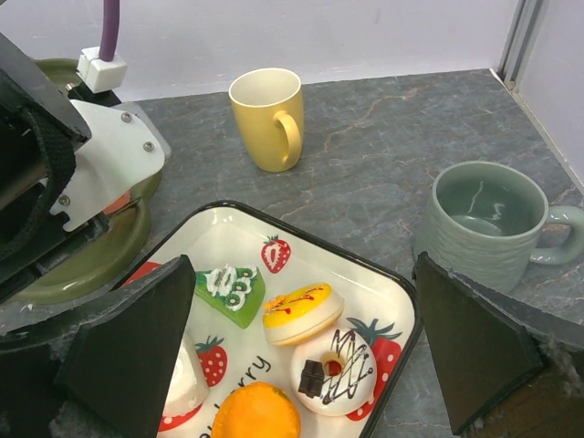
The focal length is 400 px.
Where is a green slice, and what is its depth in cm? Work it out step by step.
Location: (230, 287)
Endpoints: (215, 308), (246, 266)
Span in pixels = √((246 - 215)² + (308 - 266)²) = 52 px
Real span ≈ 4.7 cm
Depth = focal length × real span / span in pixels = 400 × 4.7 / 52 = 36.2 cm
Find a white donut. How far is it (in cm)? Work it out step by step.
Location: (337, 346)
Endpoints: (315, 337), (352, 411)
Span in pixels = √((352 - 315)² + (411 - 337)²) = 83 px
Real span ≈ 5.8 cm
Depth = focal length × real span / span in pixels = 400 × 5.8 / 83 = 28.0 cm
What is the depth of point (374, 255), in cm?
39.6
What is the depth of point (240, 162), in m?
0.507
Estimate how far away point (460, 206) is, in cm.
36.5
